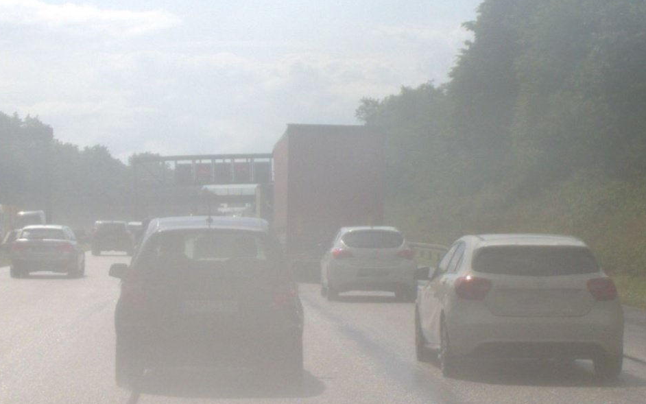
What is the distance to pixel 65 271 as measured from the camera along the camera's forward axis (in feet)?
209

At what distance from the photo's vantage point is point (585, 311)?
73.6 ft

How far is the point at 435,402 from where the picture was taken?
64.8 feet

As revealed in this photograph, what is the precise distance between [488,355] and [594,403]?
2.72 m

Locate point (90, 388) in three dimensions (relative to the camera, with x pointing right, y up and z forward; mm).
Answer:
(-2091, -1665, 21045)

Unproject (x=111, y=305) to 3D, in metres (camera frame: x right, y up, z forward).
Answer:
(-1.87, -0.91, 20.77)

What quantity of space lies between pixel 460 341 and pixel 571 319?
5.47ft

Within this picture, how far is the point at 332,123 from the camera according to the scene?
203ft

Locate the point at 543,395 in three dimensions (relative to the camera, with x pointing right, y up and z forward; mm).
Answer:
(1937, -1687, 20731)

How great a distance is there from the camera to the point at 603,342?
2240 cm

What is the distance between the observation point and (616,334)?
73.5ft

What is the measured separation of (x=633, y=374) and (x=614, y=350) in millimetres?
492

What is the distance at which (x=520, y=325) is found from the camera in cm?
2238

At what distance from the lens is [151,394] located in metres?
20.3

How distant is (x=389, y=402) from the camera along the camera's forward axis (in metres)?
19.7
